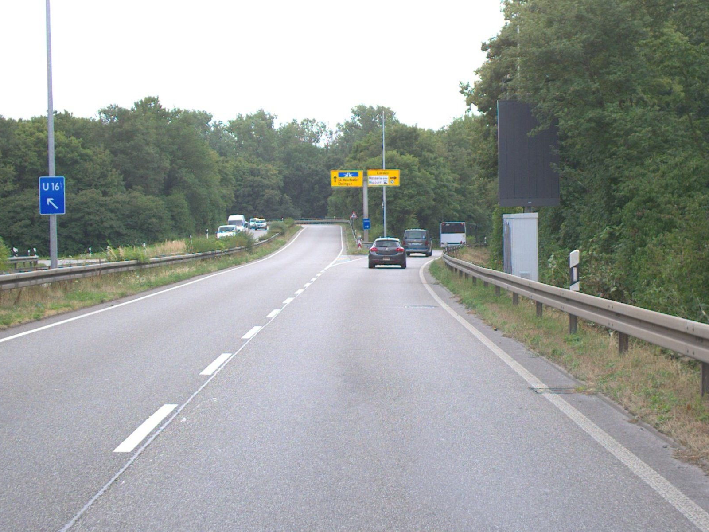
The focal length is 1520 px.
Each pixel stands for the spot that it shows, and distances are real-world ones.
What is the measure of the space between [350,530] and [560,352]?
36.4ft

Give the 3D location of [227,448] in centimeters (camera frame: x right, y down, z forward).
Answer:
(-90, 128, 1069)

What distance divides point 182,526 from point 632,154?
102ft

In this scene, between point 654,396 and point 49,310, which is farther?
point 49,310

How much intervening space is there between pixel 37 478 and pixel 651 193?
1021 inches

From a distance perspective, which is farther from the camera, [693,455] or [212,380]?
[212,380]

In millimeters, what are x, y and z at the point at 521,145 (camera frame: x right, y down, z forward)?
(4651, -3333, 42311)

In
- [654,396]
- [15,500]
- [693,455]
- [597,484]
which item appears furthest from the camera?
[654,396]

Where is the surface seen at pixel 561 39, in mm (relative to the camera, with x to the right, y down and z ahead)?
(5160, -5611, 37845)

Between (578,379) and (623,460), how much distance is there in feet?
18.8

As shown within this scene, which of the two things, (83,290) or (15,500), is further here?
(83,290)

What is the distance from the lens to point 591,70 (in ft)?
131

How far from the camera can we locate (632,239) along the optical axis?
1514 inches

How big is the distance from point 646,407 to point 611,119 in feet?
85.1

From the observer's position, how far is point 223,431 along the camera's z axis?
11.7 m

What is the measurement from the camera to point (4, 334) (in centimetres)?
2264

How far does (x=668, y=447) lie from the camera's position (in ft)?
35.7

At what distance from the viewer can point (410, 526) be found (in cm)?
793

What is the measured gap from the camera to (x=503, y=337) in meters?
22.3

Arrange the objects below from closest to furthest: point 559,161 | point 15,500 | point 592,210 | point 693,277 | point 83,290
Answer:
point 15,500, point 693,277, point 83,290, point 559,161, point 592,210

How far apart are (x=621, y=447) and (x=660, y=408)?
1.58 metres

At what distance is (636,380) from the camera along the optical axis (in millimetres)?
14559

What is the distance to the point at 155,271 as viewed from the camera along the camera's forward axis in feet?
160
